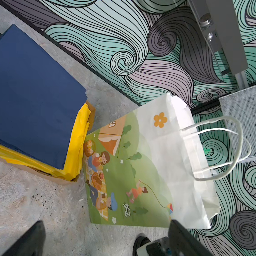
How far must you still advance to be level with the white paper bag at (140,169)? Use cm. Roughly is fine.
18 centimetres

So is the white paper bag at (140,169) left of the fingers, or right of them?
right

